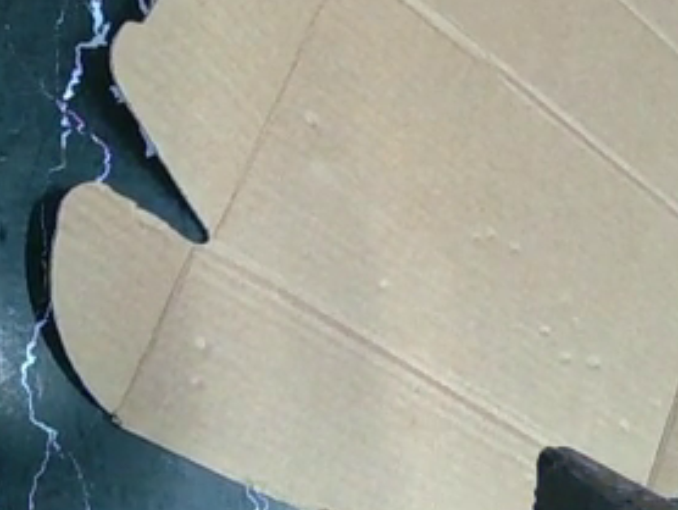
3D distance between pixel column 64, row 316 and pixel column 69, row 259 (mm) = 13
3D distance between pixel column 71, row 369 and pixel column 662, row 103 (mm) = 214
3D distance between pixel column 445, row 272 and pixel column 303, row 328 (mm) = 48
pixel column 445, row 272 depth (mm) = 271
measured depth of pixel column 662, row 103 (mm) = 325
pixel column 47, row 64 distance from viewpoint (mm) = 218
